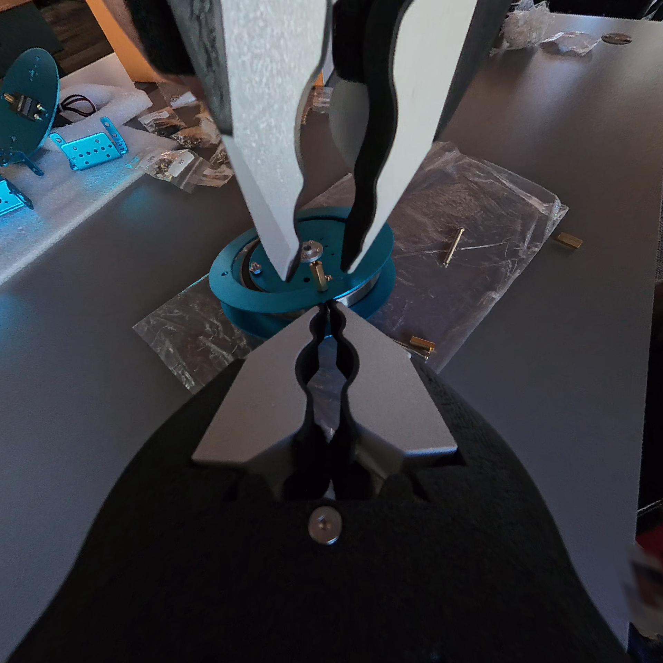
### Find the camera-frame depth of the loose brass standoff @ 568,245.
0.209 m

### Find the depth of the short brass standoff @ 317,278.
0.142 m

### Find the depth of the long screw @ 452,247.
0.211 m

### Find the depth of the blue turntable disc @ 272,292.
0.154 m

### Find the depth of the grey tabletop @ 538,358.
0.170 m

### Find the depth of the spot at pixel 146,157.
0.287 m

